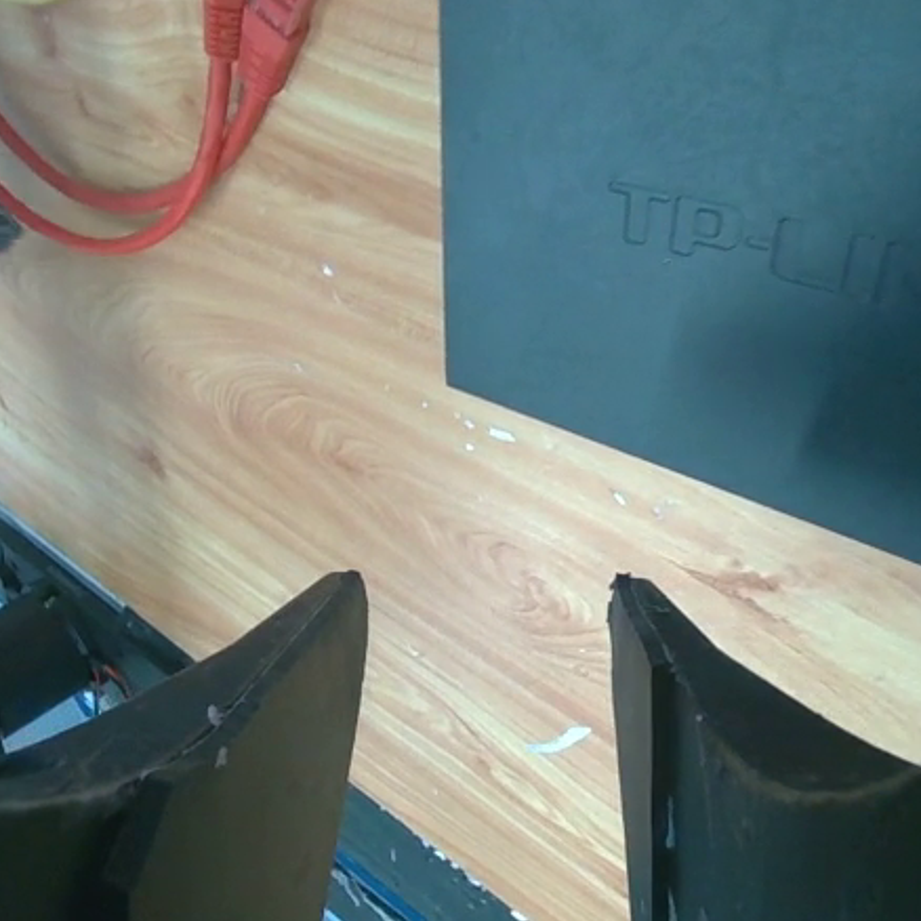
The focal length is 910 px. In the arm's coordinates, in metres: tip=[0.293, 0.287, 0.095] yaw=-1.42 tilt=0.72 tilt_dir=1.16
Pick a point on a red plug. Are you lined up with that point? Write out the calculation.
Red plug: pixel (263, 28)
Where the gripper would land, going straight down: (643, 467)
Error right in the image ≈ -0.120 m
Error up in the image ≈ 0.079 m
Image right, in the arm's axes = (cos(yaw), sin(yaw)) = (cos(-1.42), sin(-1.42)) = (0.150, -0.989)
Image up, in the arm's axes = (-sin(yaw), cos(yaw)) = (0.989, 0.150)
Move = error right × image right + error up × image up = -0.120 × (0.150, -0.989) + 0.079 × (0.989, 0.150) = (0.060, 0.131) m
Target = tip + move = (0.293, 0.287) + (0.060, 0.131) = (0.353, 0.418) m
Length of the move = √(0.060² + 0.131²) = 0.144 m
Lined up (within 0.02 m)? 0.144 ≥ 0.02, so no
